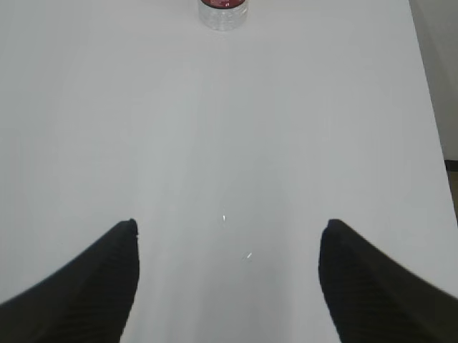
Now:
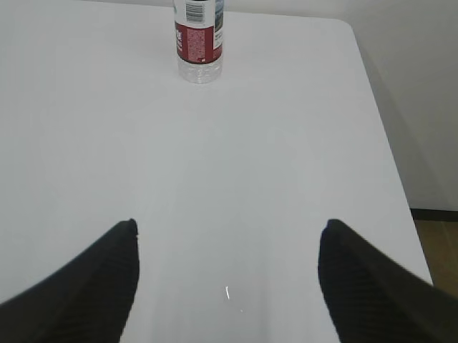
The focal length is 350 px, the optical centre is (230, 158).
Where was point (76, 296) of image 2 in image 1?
on the gripper
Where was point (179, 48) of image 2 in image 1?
out of view
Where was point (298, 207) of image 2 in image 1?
[327, 179]
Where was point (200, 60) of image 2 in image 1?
[224, 4]
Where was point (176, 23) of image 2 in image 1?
out of view
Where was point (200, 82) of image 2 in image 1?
[222, 29]
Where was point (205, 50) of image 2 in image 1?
out of view
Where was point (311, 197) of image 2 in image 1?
[342, 168]
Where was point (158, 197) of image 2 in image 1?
[178, 164]
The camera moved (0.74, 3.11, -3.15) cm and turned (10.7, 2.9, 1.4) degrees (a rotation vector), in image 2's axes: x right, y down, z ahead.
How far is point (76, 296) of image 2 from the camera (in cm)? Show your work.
In image 1: it moves with the camera, so can't triangulate
Depth ≈ 7.4 cm
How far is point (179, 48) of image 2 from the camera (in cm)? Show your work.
In image 1: out of view, so can't triangulate
Depth ≈ 47.2 cm
